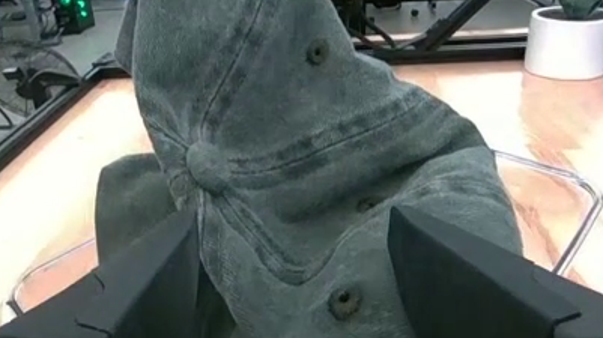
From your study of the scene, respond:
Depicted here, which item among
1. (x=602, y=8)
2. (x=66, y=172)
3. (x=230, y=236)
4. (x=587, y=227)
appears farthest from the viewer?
(x=602, y=8)

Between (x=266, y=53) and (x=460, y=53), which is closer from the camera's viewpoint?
(x=266, y=53)

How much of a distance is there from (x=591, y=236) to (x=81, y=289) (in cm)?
38.9

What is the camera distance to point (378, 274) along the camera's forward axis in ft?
0.40

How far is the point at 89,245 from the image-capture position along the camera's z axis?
1.225ft

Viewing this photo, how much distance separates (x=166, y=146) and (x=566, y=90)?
1.946 feet

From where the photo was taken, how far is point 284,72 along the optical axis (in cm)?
16.1

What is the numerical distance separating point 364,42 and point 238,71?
65.6cm

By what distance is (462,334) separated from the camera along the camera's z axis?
0.266 feet

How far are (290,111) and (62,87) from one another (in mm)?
620

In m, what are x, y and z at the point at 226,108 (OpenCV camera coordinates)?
(-0.025, -0.020, 0.158)

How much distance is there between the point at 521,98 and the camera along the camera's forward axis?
0.60m

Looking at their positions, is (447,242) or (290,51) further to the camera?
(290,51)

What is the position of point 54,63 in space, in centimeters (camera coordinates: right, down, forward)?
(-133.9, -56.8, 246.8)

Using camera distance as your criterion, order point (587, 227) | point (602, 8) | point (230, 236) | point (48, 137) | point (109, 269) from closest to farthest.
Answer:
point (109, 269)
point (230, 236)
point (587, 227)
point (48, 137)
point (602, 8)

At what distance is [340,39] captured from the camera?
0.552ft

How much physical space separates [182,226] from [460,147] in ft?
0.36

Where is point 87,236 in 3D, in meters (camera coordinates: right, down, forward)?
(-0.176, 0.056, 0.385)

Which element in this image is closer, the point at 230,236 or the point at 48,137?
the point at 230,236

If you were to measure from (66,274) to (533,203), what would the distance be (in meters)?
0.36

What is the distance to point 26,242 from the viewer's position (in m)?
0.38

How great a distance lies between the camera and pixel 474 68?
70.8 centimetres

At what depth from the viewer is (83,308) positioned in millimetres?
61
